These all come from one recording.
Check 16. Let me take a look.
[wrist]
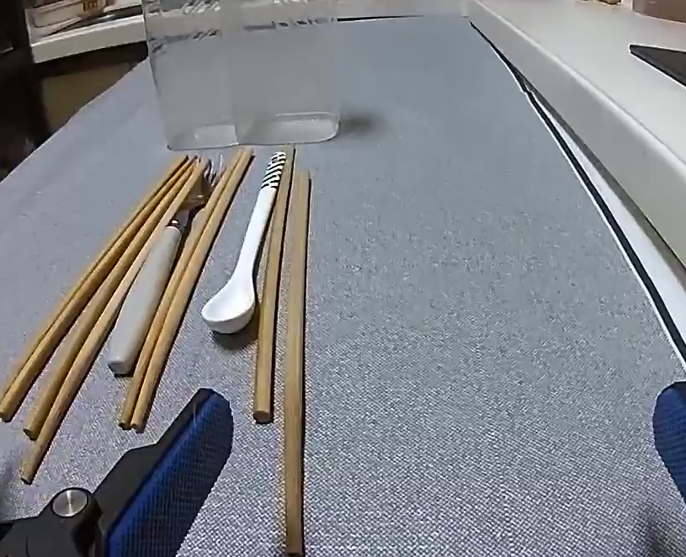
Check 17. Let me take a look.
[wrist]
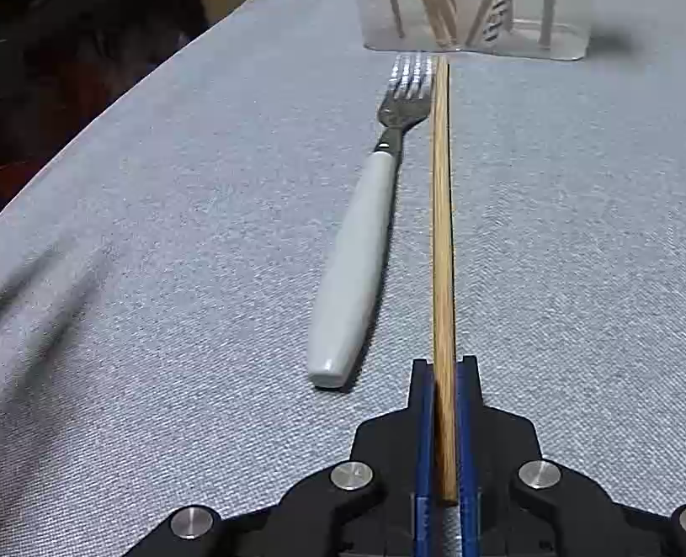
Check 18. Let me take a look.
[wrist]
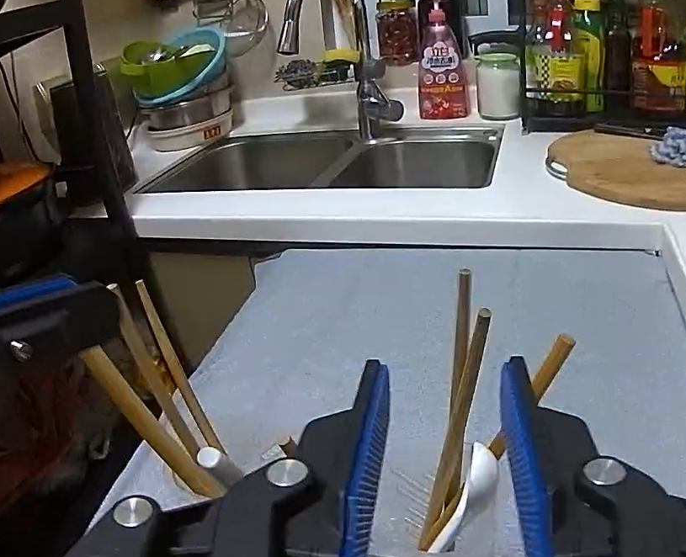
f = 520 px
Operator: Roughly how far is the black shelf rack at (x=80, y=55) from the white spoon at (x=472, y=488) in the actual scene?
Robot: roughly 780 millimetres
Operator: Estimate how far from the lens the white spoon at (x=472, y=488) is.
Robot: roughly 178 millimetres
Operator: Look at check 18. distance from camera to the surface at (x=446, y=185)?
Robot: roughly 968 millimetres
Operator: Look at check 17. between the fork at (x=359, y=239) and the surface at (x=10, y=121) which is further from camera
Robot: the surface at (x=10, y=121)
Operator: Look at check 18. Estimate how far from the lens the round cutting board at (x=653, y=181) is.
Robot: roughly 609 millimetres
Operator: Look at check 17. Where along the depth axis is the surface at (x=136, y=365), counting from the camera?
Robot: roughly 155 millimetres
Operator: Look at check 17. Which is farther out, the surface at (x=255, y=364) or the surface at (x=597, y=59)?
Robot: the surface at (x=597, y=59)
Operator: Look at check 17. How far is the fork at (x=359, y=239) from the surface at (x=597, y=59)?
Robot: roughly 200 millimetres
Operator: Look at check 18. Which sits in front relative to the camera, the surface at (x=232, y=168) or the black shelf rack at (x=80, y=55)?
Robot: the black shelf rack at (x=80, y=55)
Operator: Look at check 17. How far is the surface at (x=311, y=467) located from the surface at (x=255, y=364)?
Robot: roughly 38 millimetres
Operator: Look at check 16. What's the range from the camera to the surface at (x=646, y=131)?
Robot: roughly 228 millimetres
